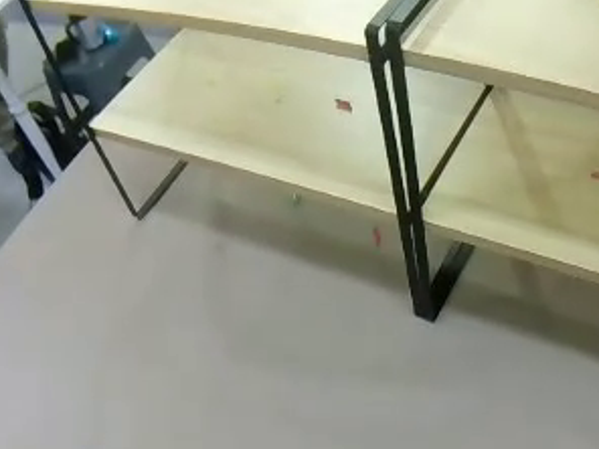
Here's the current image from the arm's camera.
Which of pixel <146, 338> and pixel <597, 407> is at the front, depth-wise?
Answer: Pixel <597, 407>.
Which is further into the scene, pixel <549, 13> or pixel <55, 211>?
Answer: Pixel <55, 211>.
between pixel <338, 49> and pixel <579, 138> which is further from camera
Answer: Pixel <579, 138>.
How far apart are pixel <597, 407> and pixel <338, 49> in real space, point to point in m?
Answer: 0.414 m.
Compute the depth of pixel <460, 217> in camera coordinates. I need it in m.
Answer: 0.621 m.
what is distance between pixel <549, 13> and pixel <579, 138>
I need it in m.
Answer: 0.194 m.
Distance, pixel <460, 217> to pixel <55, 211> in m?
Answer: 0.607 m.
